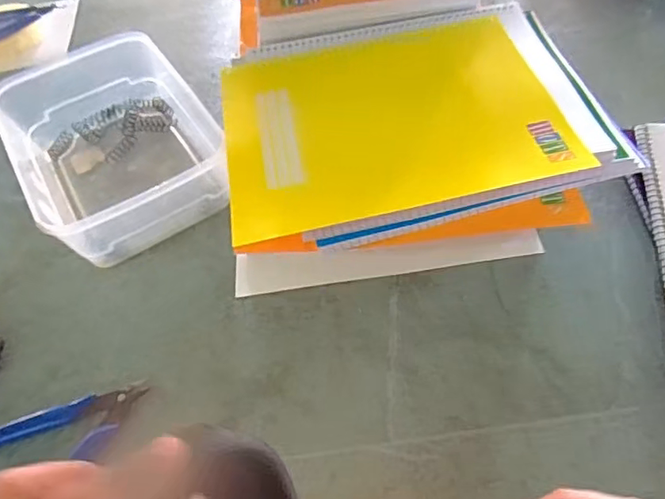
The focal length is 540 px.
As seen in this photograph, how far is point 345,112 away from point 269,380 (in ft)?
0.696

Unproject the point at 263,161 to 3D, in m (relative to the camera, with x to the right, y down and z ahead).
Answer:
(-0.050, -0.065, 0.401)

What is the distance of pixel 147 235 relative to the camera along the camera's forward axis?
1.524 ft

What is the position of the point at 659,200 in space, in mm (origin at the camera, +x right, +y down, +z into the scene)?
(263, -39, 418)

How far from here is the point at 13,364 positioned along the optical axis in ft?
1.398

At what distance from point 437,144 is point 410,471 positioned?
0.227 metres

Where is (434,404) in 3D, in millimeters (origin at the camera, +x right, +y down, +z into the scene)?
(69, 104, 362)

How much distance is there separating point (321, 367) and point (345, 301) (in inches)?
2.24

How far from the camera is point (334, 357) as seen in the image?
0.393 meters

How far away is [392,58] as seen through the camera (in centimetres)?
46.0

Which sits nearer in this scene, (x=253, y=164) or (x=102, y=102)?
(x=253, y=164)

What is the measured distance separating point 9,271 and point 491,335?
40.4 centimetres

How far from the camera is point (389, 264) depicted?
432 mm

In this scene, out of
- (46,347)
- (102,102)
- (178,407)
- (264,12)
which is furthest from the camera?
(102,102)

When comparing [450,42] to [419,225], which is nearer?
[419,225]

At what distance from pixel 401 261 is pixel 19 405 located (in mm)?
301

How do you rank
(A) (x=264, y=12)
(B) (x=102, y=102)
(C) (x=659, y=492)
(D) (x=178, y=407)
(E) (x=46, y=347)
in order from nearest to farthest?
(C) (x=659, y=492) → (D) (x=178, y=407) → (E) (x=46, y=347) → (A) (x=264, y=12) → (B) (x=102, y=102)

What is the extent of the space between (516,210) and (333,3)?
0.854 feet

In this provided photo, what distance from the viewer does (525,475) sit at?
32.8cm

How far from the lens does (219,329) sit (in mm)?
420

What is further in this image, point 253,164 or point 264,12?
point 264,12

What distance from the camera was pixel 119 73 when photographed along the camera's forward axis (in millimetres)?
591

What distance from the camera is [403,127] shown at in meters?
0.412
